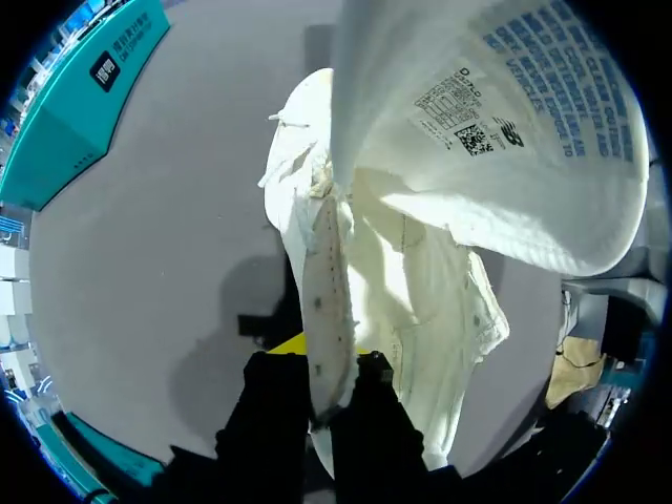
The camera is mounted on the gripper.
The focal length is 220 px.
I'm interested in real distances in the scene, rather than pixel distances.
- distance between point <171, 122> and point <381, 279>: 26.1 cm
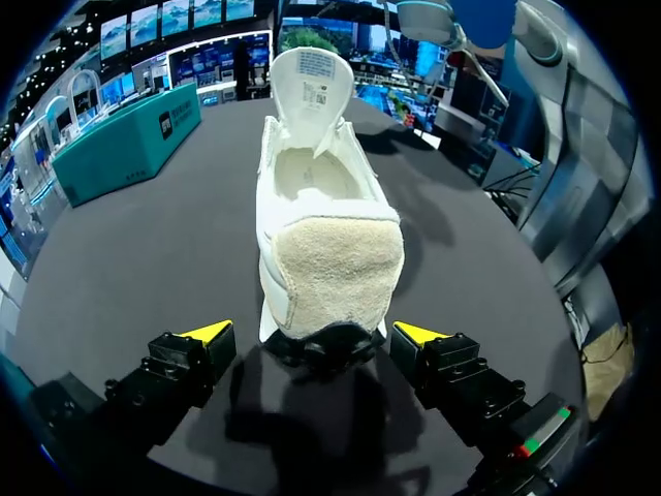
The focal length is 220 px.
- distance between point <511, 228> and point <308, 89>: 35.8 cm
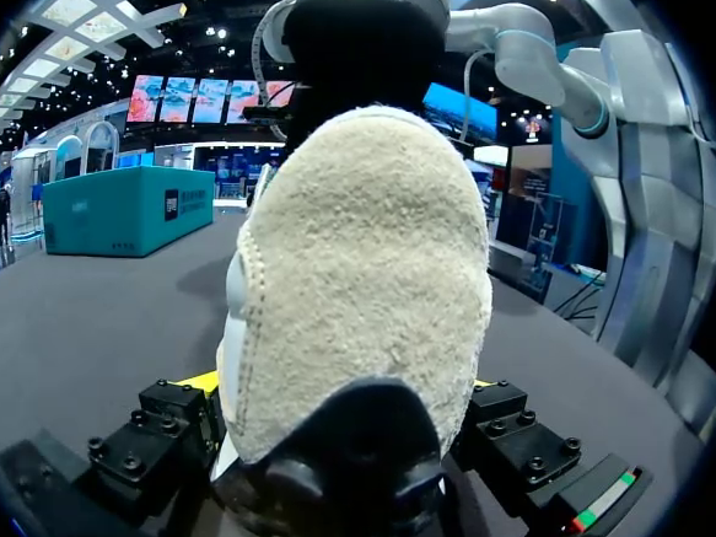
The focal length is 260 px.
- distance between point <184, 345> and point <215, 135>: 572.3 cm
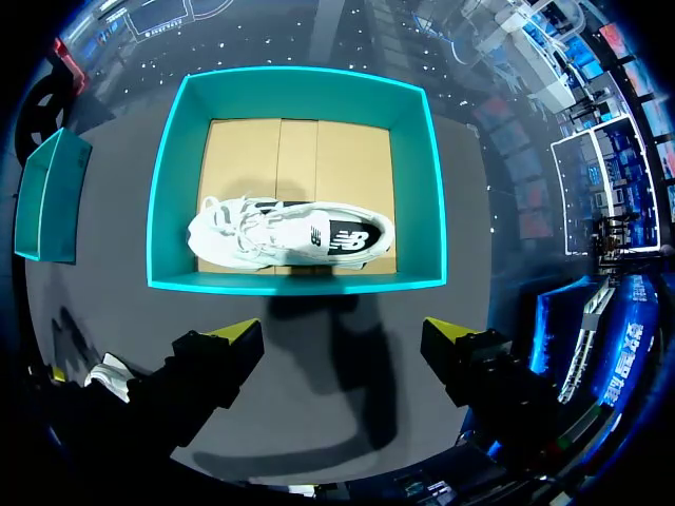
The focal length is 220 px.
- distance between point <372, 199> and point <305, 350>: 29.3 cm
